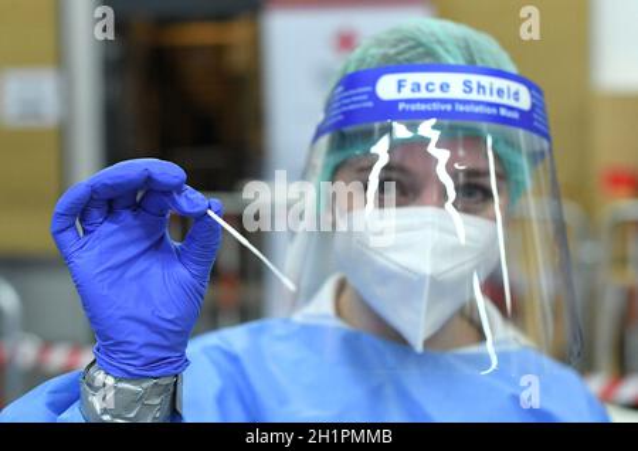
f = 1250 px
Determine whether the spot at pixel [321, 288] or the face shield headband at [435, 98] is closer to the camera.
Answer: Pretty sure it's the face shield headband at [435, 98].
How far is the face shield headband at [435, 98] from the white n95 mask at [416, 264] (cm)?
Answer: approx 13.7cm
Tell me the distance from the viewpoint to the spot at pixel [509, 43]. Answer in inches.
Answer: The spot at pixel [509, 43] sits about 41.6in away.
